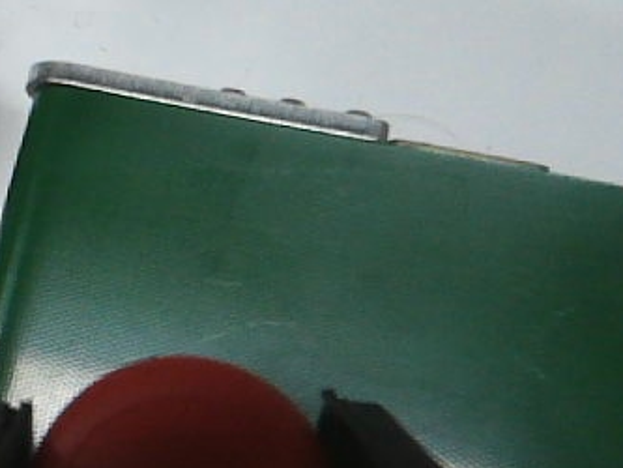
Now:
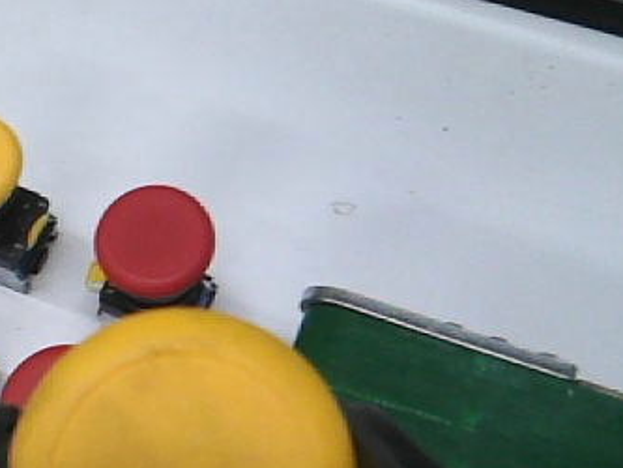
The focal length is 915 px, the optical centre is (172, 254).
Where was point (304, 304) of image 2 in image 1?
[30, 87]
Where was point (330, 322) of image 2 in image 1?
[63, 109]
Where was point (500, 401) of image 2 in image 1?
[288, 182]
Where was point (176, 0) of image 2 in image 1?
out of view
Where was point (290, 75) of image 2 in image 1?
out of view
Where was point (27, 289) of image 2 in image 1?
out of view
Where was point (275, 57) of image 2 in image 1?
out of view
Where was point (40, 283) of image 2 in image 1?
out of view
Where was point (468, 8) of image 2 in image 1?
out of view
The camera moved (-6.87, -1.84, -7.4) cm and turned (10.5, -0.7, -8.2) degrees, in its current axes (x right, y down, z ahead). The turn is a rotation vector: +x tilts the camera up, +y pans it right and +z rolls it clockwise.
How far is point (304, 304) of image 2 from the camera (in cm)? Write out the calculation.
In image 1: (30, 87)
Lens distortion: small
Without the rotation = (30, 87) rotated by (-10.5, 0.7, 8.2) degrees = (57, 239)
Shift in x = 57 − 304 = -247 px
Pixels from centre = 57 − 172 = -115 px
Depth = (focal length × move right − pixels from centre × move ahead) ÷ shift = (915 × (-6.87) − (-115) × (-7.4)) ÷ (-247) = (-6286.05 − 851) ÷ (-247) = -7137.05 ÷ (-247) = 28.9 cm
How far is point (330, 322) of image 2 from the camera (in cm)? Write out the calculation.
In image 1: (63, 109)
Lens distortion: small
Without the rotation = (63, 109) rotated by (-10.5, 0.7, 8.2) degrees = (85, 264)
Shift in x = 85 − 330 = -245 px
Pixels from centre = 85 − 172 = -87 px
Depth = (focal length × move right − pixels from centre × move ahead) ÷ shift = (915 × (-6.87) − (-87) × (-7.4)) ÷ (-245) = (-6286.05 − 643.8) ÷ (-245) = -6929.85 ÷ (-245) = 28.3 cm
